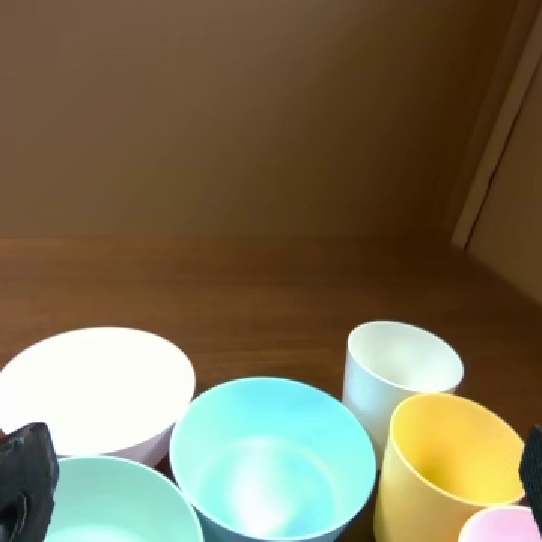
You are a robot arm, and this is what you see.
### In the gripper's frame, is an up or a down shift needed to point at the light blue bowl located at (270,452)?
The gripper should go down.

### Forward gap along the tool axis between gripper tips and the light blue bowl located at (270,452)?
18.2 cm more.

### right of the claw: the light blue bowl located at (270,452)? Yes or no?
No

